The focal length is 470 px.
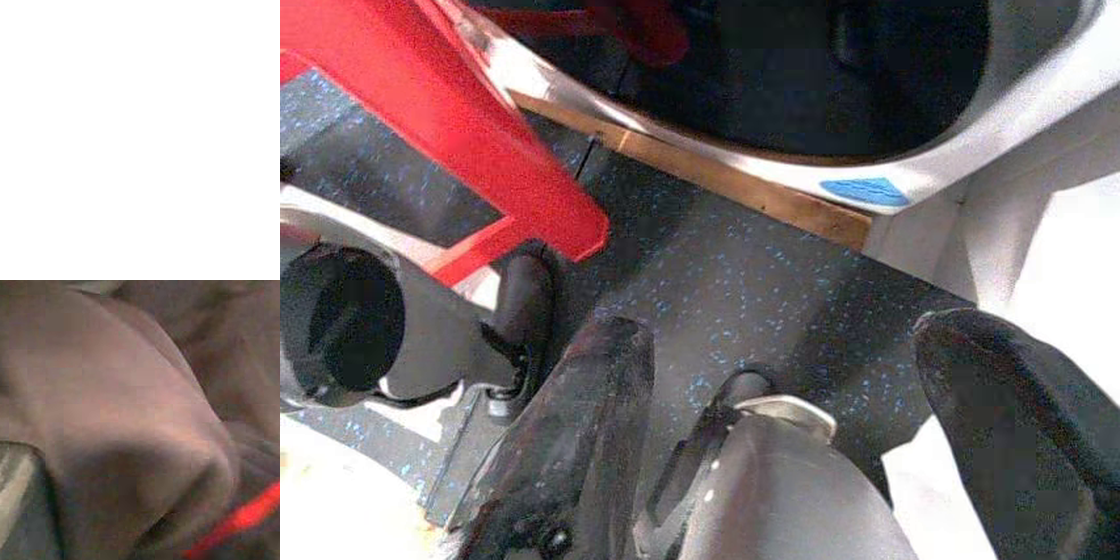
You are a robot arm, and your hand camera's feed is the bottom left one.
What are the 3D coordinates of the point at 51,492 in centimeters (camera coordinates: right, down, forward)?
(-1.5, 1.2, 8.2)

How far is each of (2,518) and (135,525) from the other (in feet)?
0.101

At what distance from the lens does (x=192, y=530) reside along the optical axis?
101 mm

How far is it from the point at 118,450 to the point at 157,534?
2.2 centimetres

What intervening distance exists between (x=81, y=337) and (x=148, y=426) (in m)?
0.022

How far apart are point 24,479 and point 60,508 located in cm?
1.3

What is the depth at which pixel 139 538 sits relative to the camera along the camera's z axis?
0.314 ft

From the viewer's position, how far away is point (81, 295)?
98 mm

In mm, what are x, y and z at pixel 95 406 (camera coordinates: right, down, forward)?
(-8, -3, 91)

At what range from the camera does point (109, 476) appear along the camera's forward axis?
0.290 feet

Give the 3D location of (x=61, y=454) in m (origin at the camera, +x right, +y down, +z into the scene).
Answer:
(-0.013, 0.006, 0.084)

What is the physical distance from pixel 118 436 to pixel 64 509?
0.053ft

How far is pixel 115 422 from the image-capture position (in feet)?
0.297

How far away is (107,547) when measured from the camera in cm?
9.3

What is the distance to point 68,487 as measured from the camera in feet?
0.280

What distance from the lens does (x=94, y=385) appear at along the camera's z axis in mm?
93

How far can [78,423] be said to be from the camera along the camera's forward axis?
8.8 centimetres
